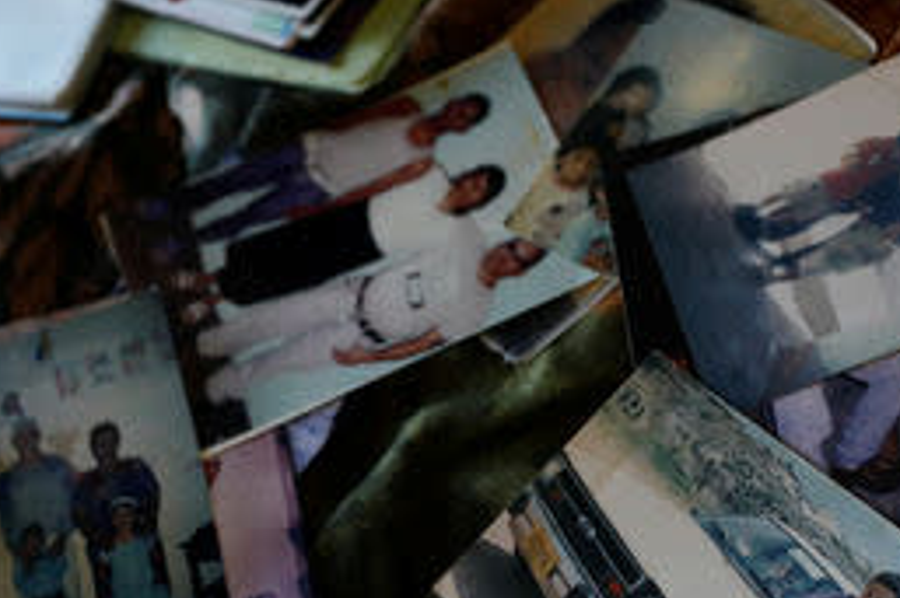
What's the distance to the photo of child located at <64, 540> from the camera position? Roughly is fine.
around 561 millimetres
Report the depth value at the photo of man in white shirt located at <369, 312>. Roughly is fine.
around 563 millimetres
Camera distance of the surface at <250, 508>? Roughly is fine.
around 549 millimetres
